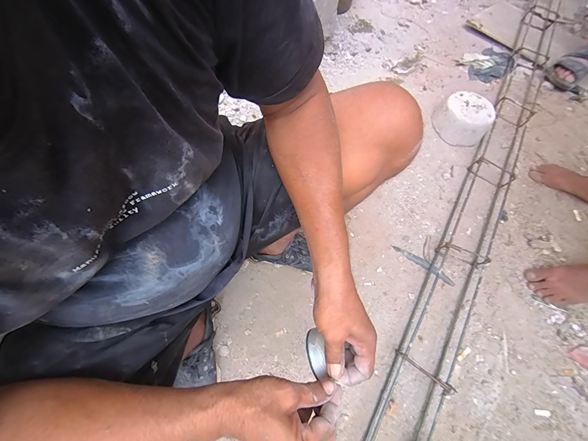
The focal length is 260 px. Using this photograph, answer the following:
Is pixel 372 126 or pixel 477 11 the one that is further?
pixel 477 11

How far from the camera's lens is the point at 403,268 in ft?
2.33

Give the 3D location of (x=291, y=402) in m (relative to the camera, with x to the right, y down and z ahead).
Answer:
(-0.002, 0.197, 0.277)

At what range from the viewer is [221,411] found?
0.27 m

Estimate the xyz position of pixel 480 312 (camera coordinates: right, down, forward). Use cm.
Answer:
(48.5, 23.9, 66.3)

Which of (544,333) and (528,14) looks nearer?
(544,333)

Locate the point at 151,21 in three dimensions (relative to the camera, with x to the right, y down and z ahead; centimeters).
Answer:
(-8.4, -11.7, 15.0)

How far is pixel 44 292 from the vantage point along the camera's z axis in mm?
195

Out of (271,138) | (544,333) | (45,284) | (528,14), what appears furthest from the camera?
(528,14)

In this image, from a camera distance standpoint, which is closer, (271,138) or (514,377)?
(271,138)

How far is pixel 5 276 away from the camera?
0.17 metres

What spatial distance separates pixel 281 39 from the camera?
8.92 inches

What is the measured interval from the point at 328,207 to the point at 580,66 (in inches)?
53.86

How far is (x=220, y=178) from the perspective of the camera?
34.2cm

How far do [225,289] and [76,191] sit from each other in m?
0.55

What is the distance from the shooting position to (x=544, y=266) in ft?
2.31

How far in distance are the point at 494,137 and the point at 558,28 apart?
872mm

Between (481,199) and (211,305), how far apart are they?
2.789 ft

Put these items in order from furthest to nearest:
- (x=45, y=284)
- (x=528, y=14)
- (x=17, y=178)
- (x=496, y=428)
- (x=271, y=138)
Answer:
1. (x=528, y=14)
2. (x=496, y=428)
3. (x=271, y=138)
4. (x=45, y=284)
5. (x=17, y=178)

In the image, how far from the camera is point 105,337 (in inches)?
12.85

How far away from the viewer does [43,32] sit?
12.1 cm

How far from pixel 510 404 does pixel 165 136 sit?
86.1 centimetres

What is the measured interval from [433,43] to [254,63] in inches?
51.12
